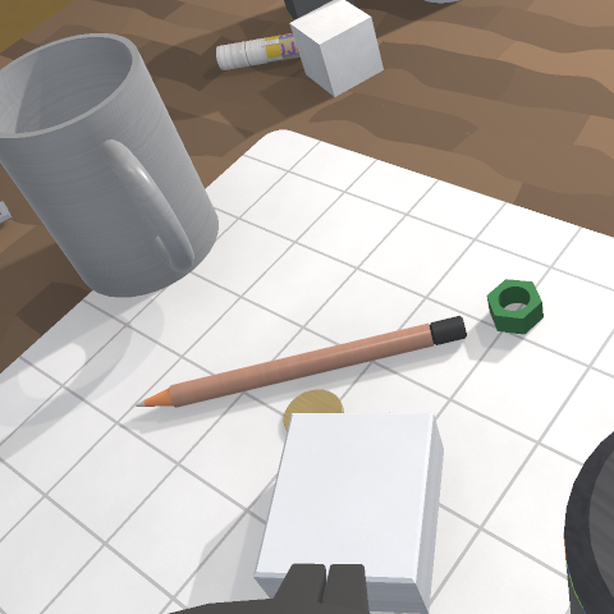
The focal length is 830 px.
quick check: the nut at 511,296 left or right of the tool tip Right
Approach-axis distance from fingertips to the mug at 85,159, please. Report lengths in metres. 0.195 m
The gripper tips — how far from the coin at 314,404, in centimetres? 17.9 cm
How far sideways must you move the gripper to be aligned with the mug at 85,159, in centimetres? 10.9 cm to the left
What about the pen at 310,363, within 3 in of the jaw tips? No
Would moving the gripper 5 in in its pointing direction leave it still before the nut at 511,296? Yes
